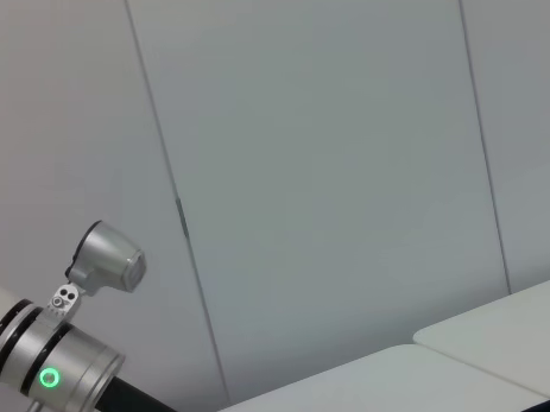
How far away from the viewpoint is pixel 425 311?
906 mm

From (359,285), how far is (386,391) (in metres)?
0.185

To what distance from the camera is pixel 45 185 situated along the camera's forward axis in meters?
0.757

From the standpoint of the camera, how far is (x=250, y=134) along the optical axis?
815 mm

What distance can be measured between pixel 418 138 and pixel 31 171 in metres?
0.445

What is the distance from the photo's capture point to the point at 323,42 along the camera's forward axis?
830 mm

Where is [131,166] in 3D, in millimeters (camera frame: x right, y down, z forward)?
(-153, -42, 780)

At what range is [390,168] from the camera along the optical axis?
87.2cm

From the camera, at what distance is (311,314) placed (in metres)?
0.859

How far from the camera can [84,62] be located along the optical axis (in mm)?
755

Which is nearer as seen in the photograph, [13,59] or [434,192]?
[13,59]

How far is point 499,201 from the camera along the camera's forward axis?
92.5 centimetres

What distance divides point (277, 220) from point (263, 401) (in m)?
0.205

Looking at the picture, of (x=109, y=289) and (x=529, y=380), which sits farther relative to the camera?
(x=109, y=289)

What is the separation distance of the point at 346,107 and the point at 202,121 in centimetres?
17.2

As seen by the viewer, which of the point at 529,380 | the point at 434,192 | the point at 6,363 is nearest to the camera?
the point at 6,363

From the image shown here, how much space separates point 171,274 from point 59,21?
0.286 m

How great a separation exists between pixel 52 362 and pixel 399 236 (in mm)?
501

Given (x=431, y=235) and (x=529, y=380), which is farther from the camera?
(x=431, y=235)

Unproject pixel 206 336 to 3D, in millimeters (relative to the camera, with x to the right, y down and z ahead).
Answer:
(-78, 149, 824)

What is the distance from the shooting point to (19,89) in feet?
2.426

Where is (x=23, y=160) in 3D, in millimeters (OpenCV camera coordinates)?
(-253, -45, 748)

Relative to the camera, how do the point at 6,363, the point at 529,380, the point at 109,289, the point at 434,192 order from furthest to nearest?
1. the point at 434,192
2. the point at 109,289
3. the point at 529,380
4. the point at 6,363
